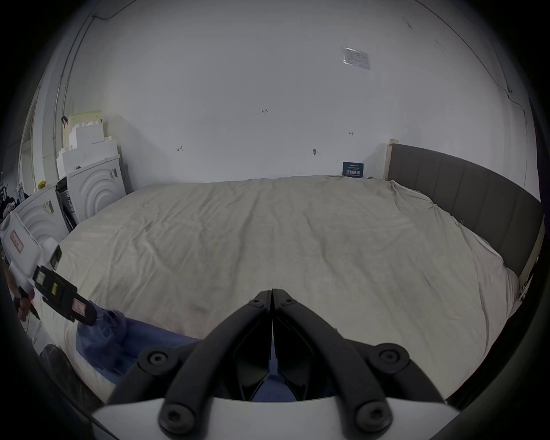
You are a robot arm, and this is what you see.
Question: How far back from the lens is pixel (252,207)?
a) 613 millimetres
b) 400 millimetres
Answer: a

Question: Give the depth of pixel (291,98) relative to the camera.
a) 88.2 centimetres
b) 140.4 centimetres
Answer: a

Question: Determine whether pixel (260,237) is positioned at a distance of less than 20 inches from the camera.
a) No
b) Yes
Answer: b

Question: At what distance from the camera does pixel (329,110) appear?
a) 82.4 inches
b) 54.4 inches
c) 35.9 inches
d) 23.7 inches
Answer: c

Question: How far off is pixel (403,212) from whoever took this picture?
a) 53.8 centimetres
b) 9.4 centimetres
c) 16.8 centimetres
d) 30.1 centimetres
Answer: a

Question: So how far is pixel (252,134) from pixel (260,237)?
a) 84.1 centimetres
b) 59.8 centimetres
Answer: a

